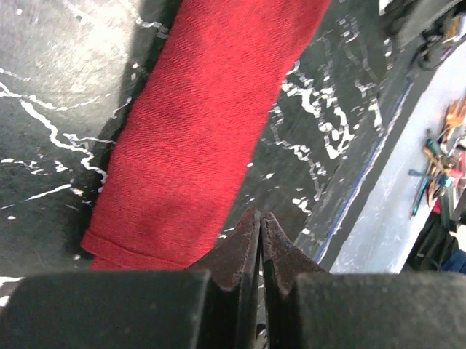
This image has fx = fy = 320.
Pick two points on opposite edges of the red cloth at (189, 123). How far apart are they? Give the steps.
Actual span ~ 7.0 cm
Edge pixels: (137, 98), (252, 153)
Apparent span = sqrt((252 - 137)**2 + (153 - 98)**2) = 127 px
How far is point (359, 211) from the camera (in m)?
0.445
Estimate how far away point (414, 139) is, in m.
0.525
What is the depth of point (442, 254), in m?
1.017
